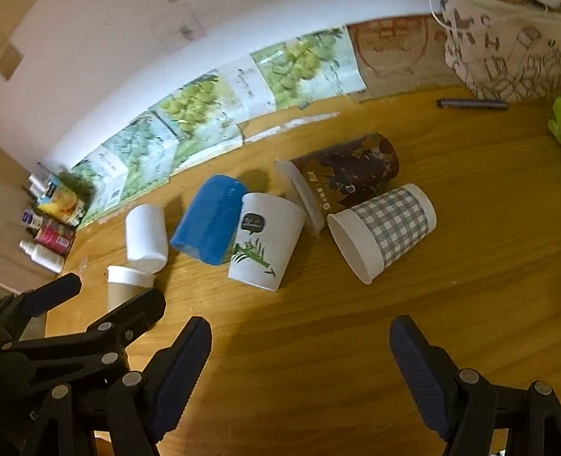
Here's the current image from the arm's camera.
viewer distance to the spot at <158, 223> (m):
0.380
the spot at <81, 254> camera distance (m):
0.517
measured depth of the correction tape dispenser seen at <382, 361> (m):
can't see any correction tape dispenser
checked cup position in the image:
<384, 230>
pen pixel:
<470, 104>
